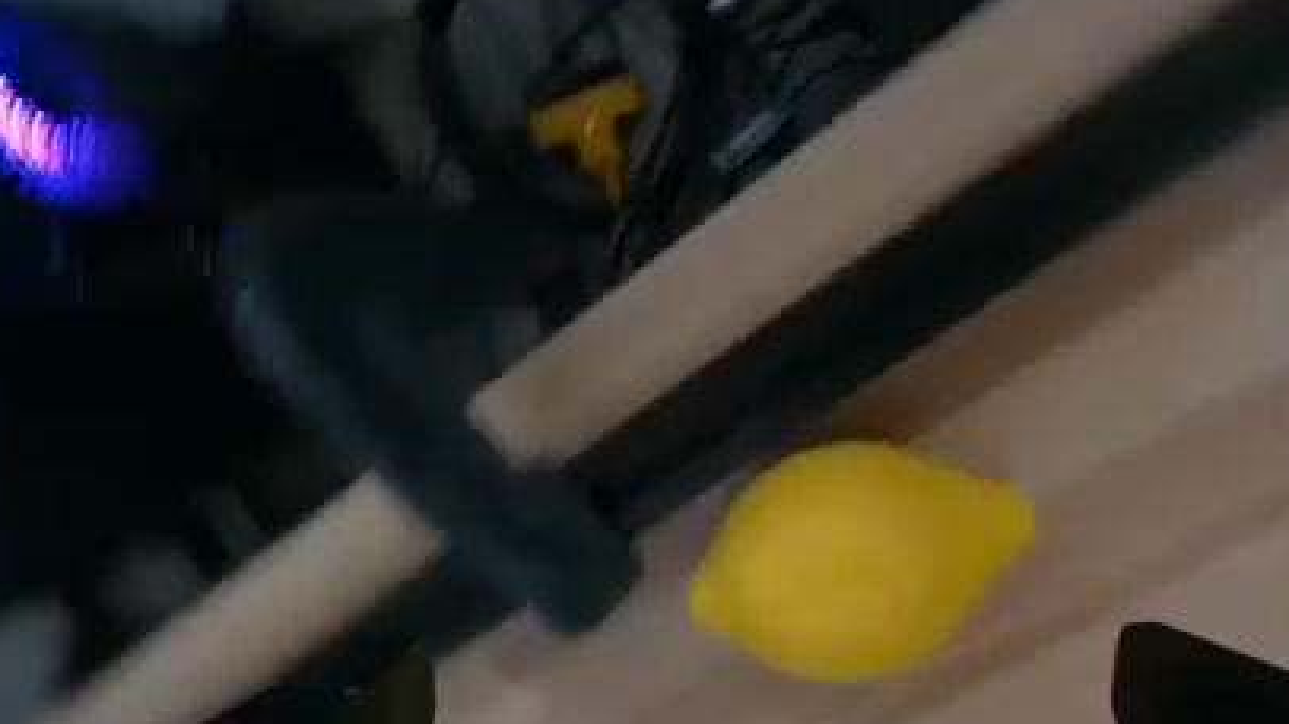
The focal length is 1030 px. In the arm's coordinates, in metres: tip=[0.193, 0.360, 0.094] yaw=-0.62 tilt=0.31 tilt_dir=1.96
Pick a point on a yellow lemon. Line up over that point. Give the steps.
Yellow lemon: pixel (861, 557)
Spot straight below the gripper: (854, 544)
Gap right in the image ≈ 0.002 m
Gap up in the image ≈ -0.002 m
Image right, in the arm's axes = (cos(yaw), sin(yaw)) = (cos(-0.62), sin(-0.62)) = (0.814, -0.581)
Image up, in the arm's axes = (-sin(yaw), cos(yaw)) = (0.581, 0.814)
Move = gap right * image right + gap up * image up = 0.002 * (0.814, -0.581) + (-0.002) * (0.581, 0.814) = (0.000, -0.003) m
Target = tip + move = (0.193, 0.360) + (0.000, -0.003) = (0.193, 0.357) m
Length of the move = sqrt(0.000^2 + (-0.003)^2) = 0.003 m
Lined up to begin with (within 0.02 m)? 0.003 < 0.02, so yes
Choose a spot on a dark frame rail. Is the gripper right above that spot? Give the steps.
Dark frame rail: pixel (998, 239)
Spot straight below the gripper: (854, 544)
Gap right in the image ≈ 0.021 m
Gap up in the image ≈ 0.051 m
Image right, in the arm's axes = (cos(yaw), sin(yaw)) = (cos(-0.62), sin(-0.62)) = (0.814, -0.581)
Image up, in the arm's axes = (-sin(yaw), cos(yaw)) = (0.581, 0.814)
Move = gap right * image right + gap up * image up = 0.021 * (0.814, -0.581) + 0.051 * (0.581, 0.814) = (0.047, 0.029) m
Target = tip + move = (0.193, 0.360) + (0.047, 0.029) = (0.240, 0.389) m
Length of the move = sqrt(0.047^2 + 0.029^2) = 0.055 m
Lined up (within 0.02 m)? 0.055 >= 0.02, so no
